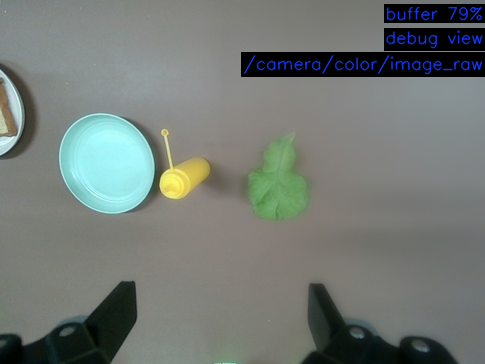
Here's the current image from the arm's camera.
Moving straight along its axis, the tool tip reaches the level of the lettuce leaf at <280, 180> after 39.2 cm.
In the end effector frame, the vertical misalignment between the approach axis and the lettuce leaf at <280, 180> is 2.0 cm up.
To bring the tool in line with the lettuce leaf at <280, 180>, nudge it right.
